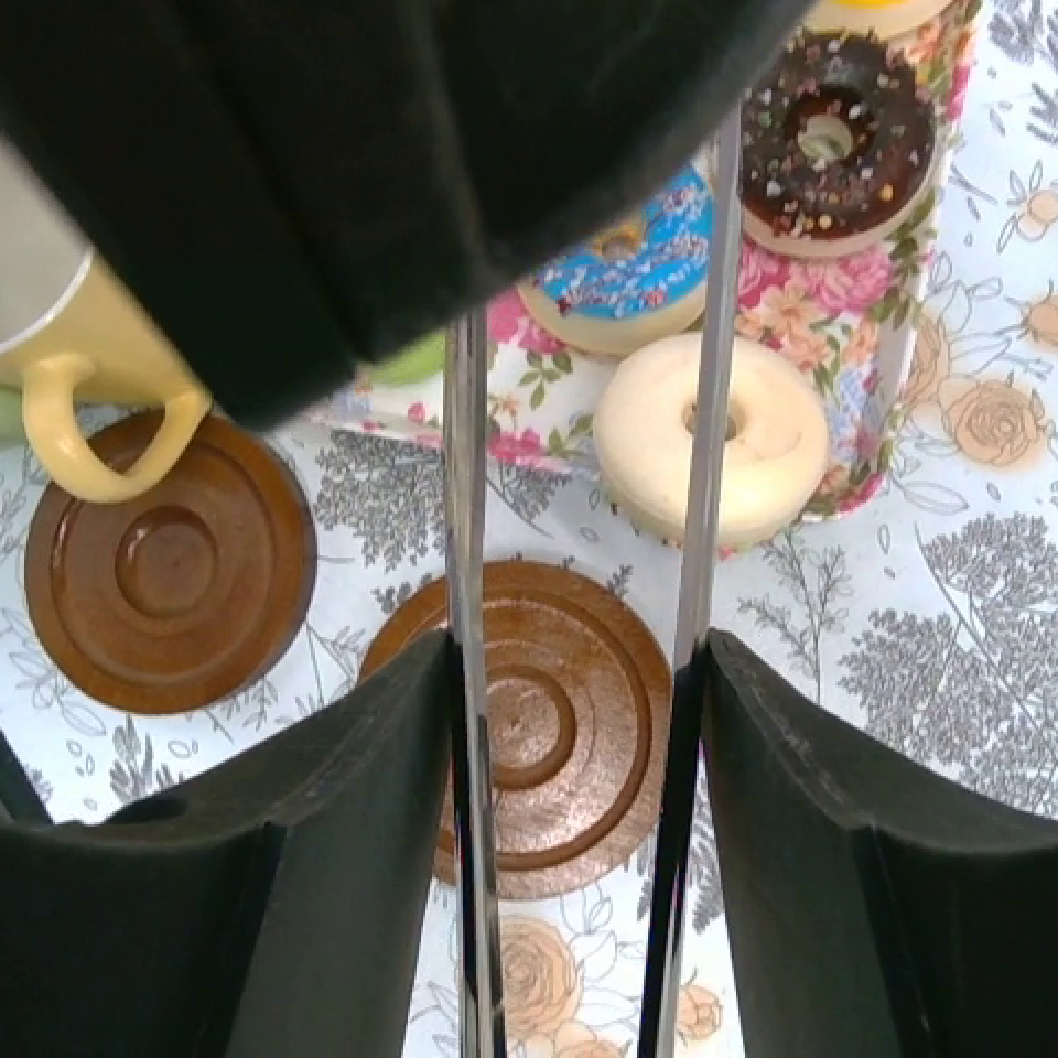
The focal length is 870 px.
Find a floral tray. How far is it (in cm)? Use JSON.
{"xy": [840, 314], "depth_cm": 28.6}
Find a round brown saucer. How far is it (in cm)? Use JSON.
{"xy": [166, 596], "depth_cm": 30.9}
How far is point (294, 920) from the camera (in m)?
0.068
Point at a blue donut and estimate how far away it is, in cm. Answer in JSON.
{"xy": [644, 263], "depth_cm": 26.3}
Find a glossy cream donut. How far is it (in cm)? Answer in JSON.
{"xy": [776, 430], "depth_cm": 24.5}
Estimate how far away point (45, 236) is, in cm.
27.5
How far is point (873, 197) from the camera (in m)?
0.260
